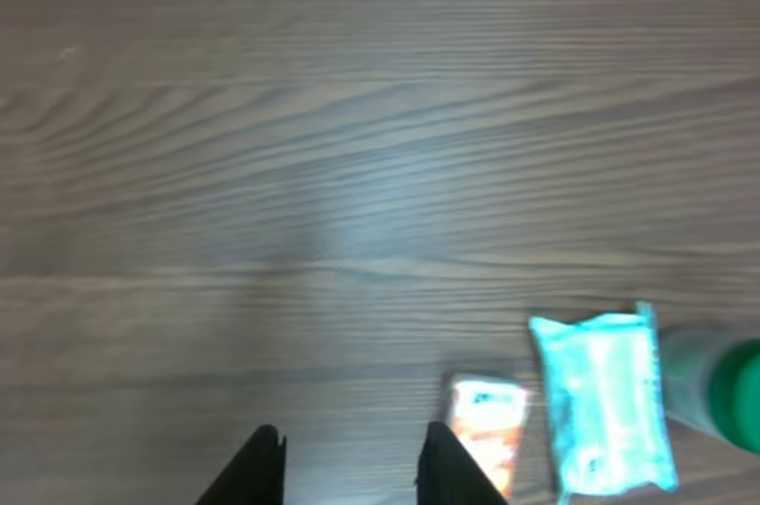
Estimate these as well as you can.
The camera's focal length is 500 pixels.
Tell me how much farther the gripper must advance to line up with the pale blue packet @ [611, 447].

Approximately 174 millimetres.

Does the pale blue packet @ [611, 447] lie on the left-hand or right-hand side of the gripper?

My answer: right.

gap between jaw tips and the round green-lidded container @ [747, 385]?

roughly 282 millimetres

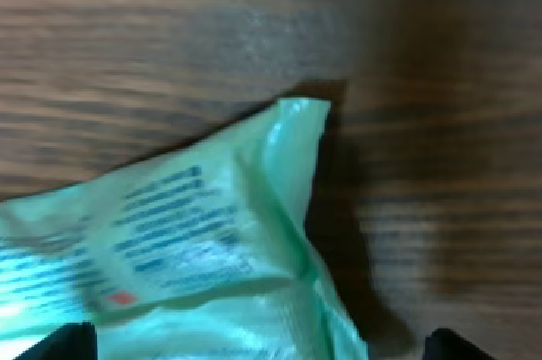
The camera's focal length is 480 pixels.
Tell me how much farther the gripper must advance to line up with the snack packet @ [163, 252].

Approximately 13 millimetres.

Does the snack packet @ [163, 252] lie on the left-hand or right-hand side of the gripper?

My answer: left.

